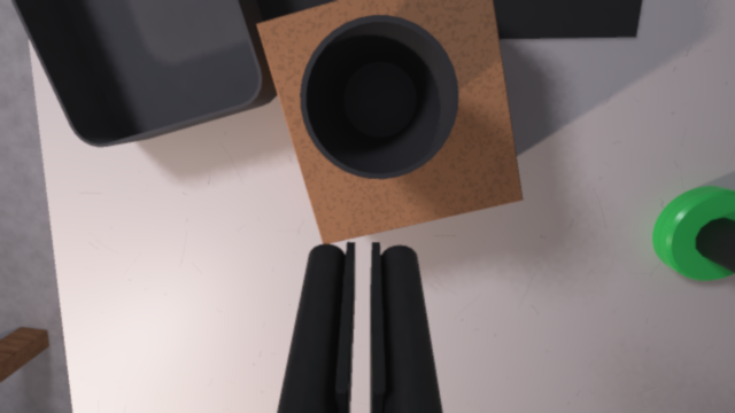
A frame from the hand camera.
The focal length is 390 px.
How far from the spot at <281, 116> is the box at <463, 160> in cm? Answer: 18.2 cm.
Is the spot at <196, 246> further back in the scene than the cup at <379, 96>? Answer: Yes.
Camera distance of the box at <463, 160> in cm? Answer: 27.3 cm.
I need to know: is the spot at <454, 30> over 50 cm from the camera? Answer: No.
